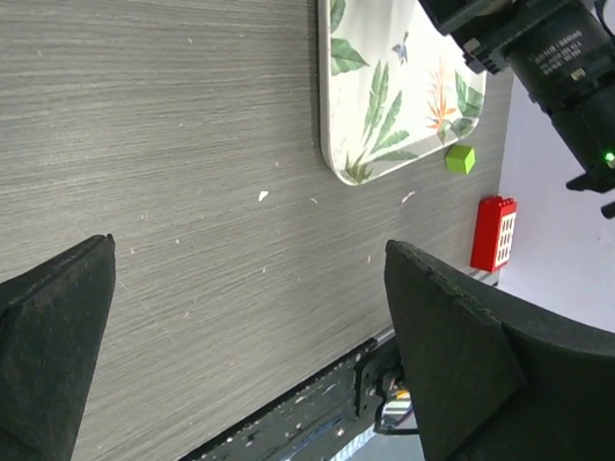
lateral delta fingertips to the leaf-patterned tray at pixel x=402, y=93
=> Right: 147 millimetres.
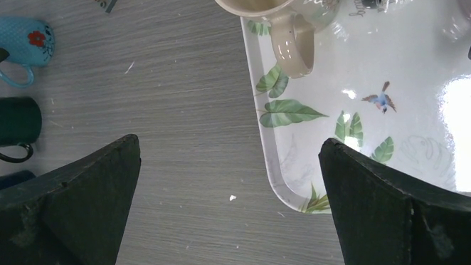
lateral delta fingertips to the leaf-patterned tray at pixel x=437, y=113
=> Right: 195 millimetres.
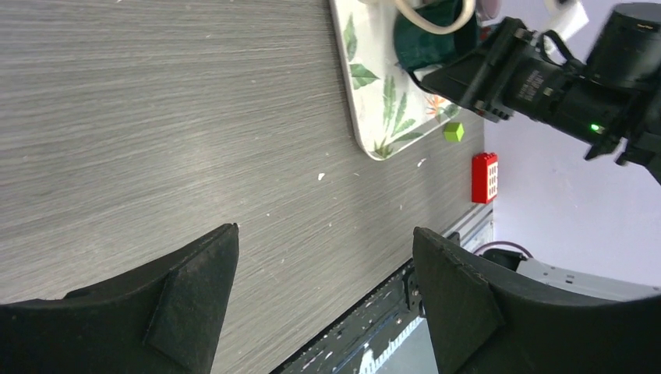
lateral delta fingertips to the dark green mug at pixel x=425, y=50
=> Right: 125 millimetres.
